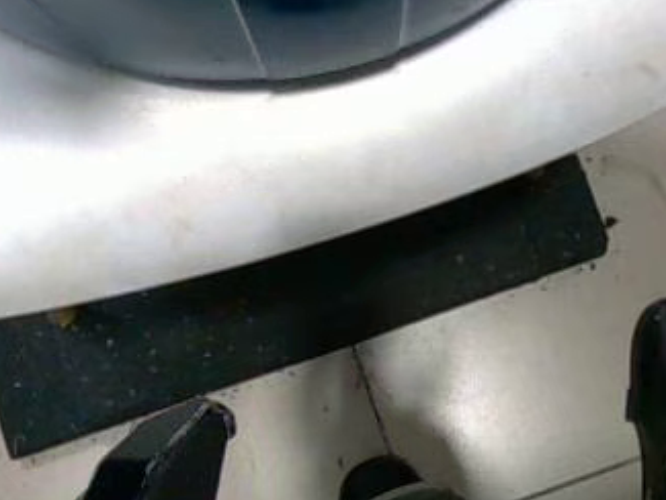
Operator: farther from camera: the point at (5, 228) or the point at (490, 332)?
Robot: The point at (490, 332), I'd say.
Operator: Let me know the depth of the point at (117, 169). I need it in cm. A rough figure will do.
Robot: I'd estimate 26 cm.
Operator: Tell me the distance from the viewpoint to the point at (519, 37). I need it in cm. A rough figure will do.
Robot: 25 cm from the camera.
